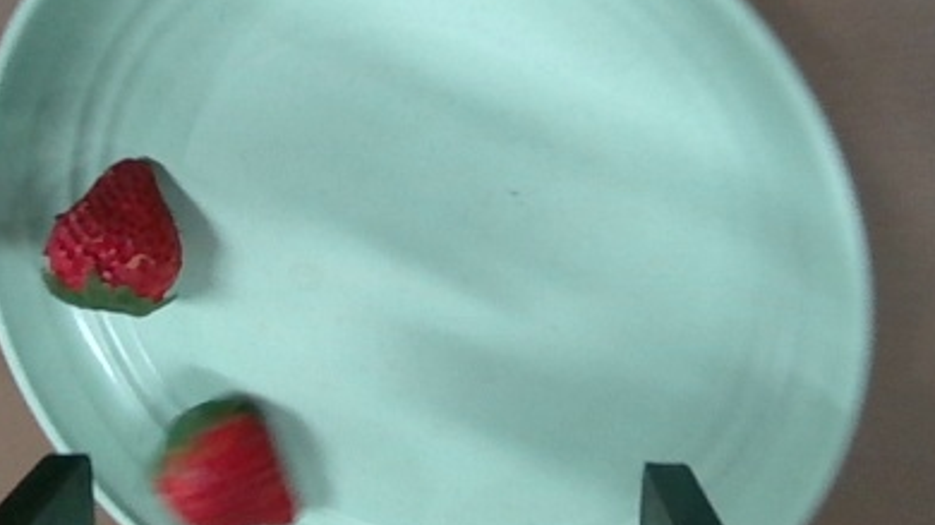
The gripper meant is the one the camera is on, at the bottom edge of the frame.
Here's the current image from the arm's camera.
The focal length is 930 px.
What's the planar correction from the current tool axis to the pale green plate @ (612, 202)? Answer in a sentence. Aligning the claw with the pale green plate @ (612, 202) in the gripper's frame takes 5.0 cm to the right and 5.1 cm up.
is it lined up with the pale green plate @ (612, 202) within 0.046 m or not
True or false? false
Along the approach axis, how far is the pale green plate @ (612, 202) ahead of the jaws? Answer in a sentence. The approach depth from the fingertips to the pale green plate @ (612, 202) is about 4.0 cm.
